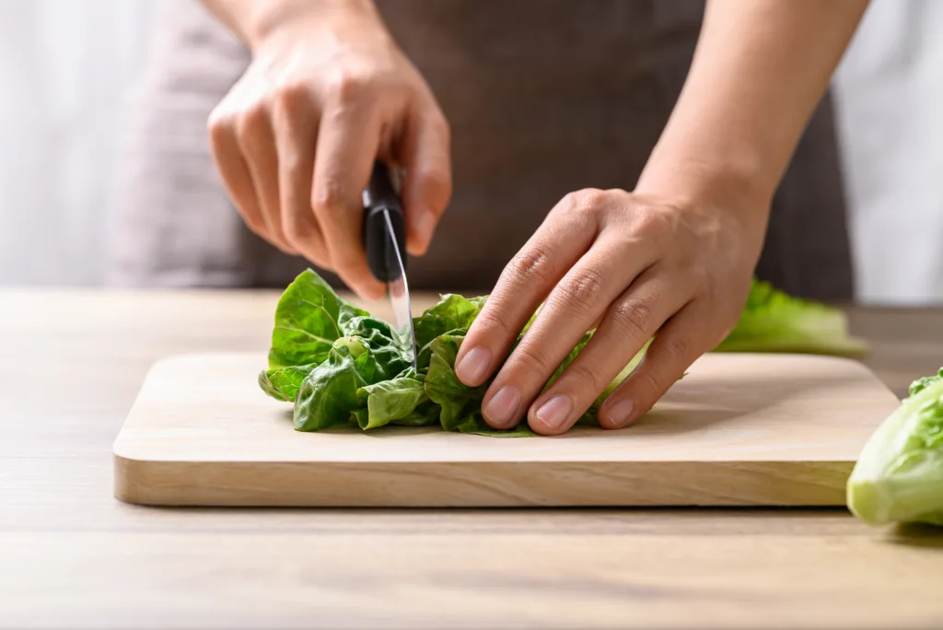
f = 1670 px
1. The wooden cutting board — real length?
About 30.5 cm
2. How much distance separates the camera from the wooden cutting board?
About 63.9 cm
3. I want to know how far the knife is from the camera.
About 78.6 cm
